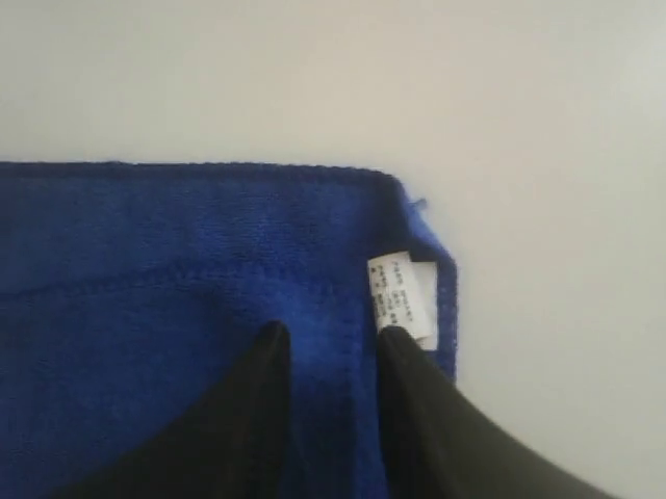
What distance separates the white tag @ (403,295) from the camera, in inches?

5.7 in from the camera.

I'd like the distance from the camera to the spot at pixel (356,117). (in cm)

Somewhere near 16.5 cm.

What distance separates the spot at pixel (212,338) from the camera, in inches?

Close to 5.9 in.

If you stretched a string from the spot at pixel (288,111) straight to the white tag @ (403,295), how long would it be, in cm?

About 7.2 cm apart.

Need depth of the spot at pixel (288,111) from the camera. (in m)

I'd estimate 0.170 m.

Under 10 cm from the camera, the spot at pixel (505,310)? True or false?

false

